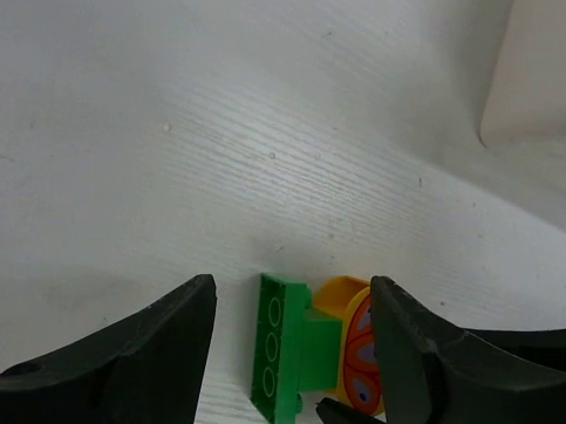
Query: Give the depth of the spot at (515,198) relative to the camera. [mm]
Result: approximately 283 mm
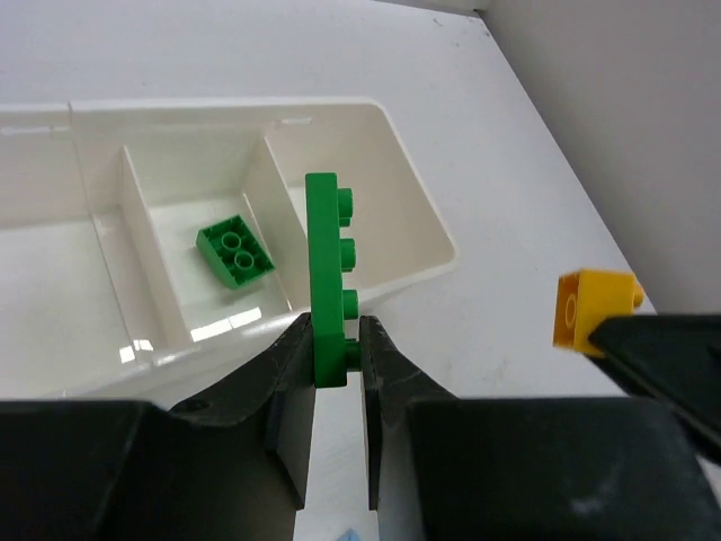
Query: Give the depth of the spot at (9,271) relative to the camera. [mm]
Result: approximately 256 mm
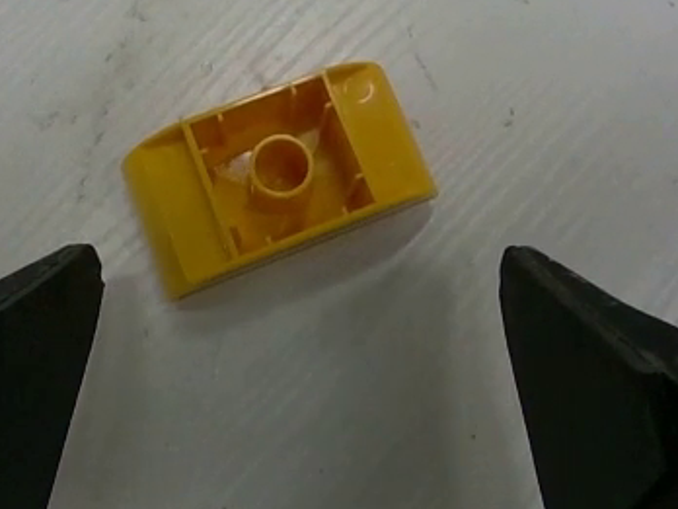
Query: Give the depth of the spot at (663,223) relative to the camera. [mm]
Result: approximately 181 mm
